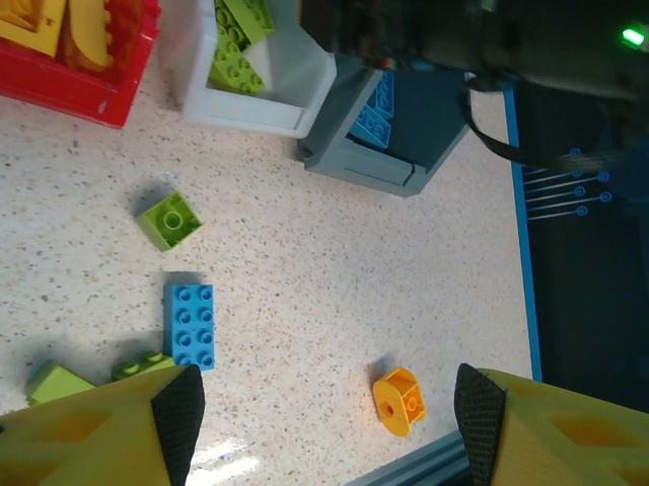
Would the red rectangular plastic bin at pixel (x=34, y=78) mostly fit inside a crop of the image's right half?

no

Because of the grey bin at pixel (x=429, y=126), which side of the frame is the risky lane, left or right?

right

